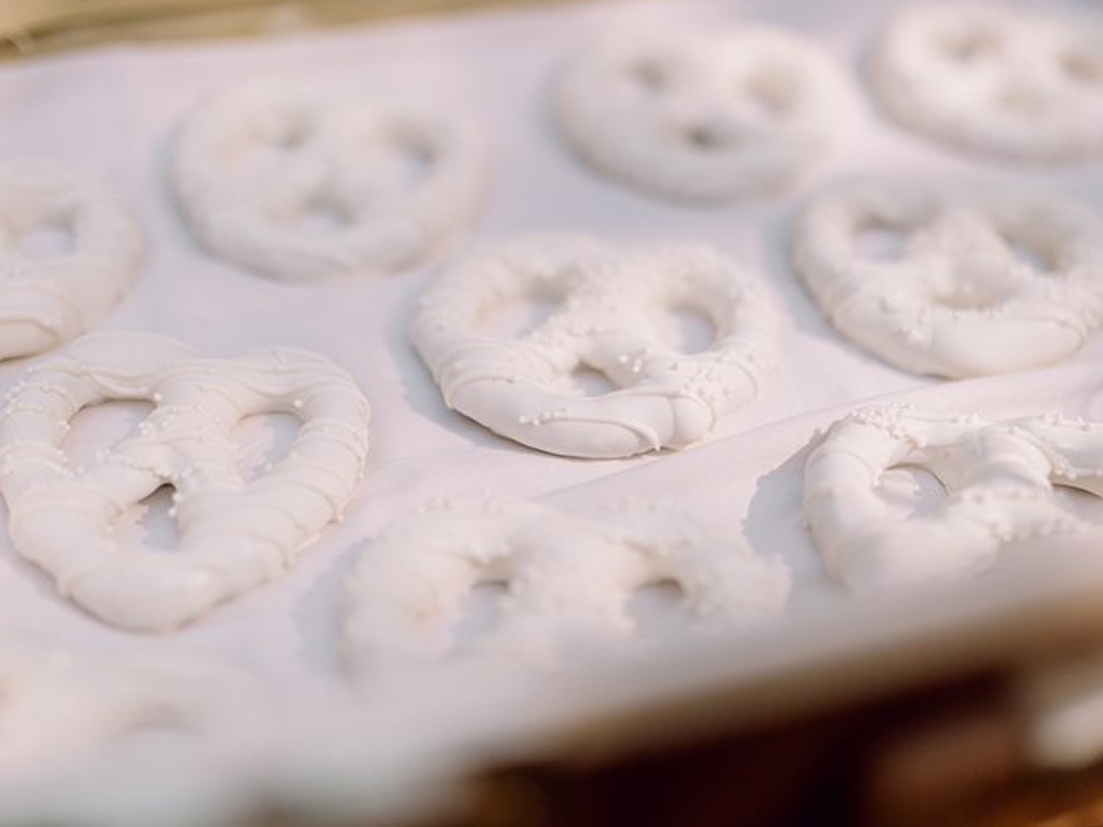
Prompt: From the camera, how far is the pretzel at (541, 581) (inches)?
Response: Approximately 10.7 inches.

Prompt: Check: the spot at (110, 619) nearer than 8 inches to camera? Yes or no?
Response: no

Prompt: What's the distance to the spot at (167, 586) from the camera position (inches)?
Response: I'd say 10.7 inches.

